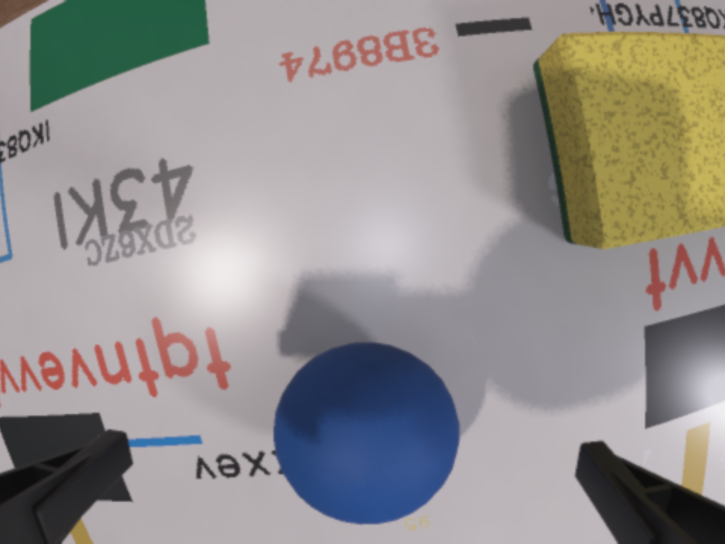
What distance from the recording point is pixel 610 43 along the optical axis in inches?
4.62

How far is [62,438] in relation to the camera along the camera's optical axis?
6.98 inches

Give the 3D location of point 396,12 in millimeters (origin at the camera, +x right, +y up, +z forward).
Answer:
(11, 92, 149)

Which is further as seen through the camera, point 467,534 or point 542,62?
point 467,534

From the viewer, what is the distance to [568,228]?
0.489ft

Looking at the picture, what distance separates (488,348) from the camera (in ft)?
0.53

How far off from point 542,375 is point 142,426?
0.16 metres

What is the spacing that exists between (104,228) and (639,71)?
0.20 meters

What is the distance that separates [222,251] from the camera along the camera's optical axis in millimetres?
162

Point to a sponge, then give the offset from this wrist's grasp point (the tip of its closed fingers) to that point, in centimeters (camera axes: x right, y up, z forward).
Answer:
(669,133), offset (10.0, 8.5, 2.6)

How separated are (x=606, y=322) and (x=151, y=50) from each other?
0.664 feet

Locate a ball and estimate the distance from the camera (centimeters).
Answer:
(366, 432), 11.1 centimeters

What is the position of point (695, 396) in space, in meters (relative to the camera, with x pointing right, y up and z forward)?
(0.141, -0.053, 0.158)

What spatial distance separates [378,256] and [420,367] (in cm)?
4.6

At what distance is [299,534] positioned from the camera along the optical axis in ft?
0.57

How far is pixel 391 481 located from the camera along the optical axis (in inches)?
4.32

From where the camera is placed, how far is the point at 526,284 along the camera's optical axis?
0.16 metres

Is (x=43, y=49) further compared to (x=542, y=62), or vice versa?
(x=43, y=49)
